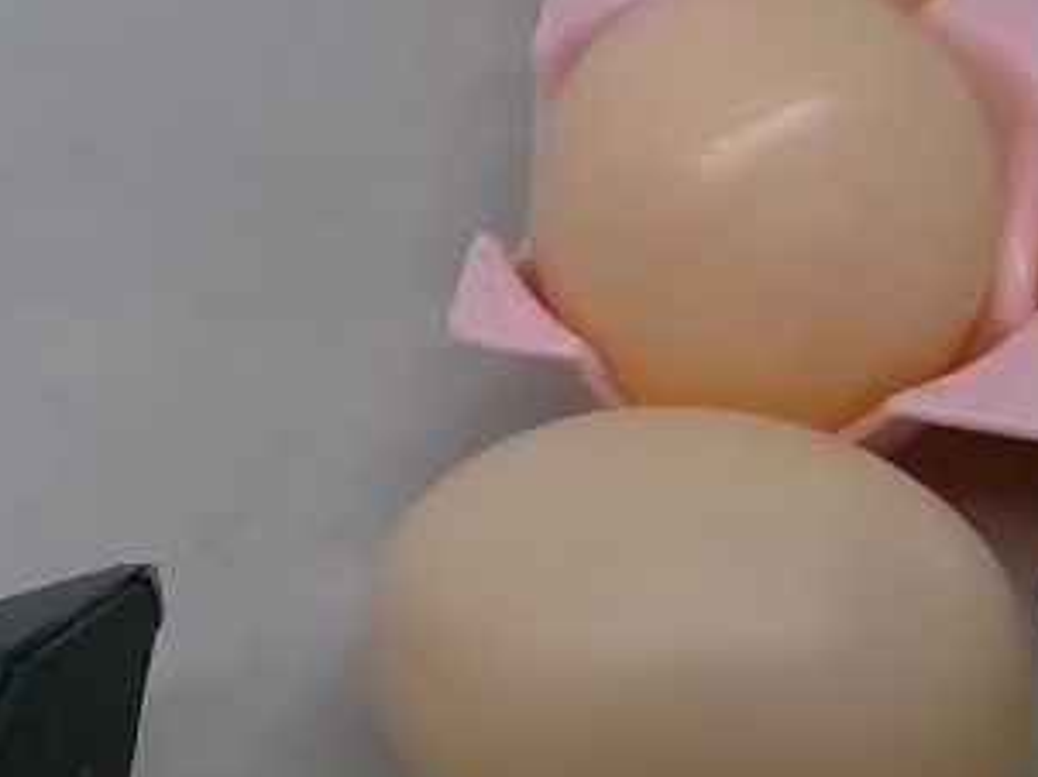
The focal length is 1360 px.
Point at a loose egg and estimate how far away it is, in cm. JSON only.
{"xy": [706, 672], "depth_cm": 8.1}
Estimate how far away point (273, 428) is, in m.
0.130
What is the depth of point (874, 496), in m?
0.090
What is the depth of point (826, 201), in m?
0.095
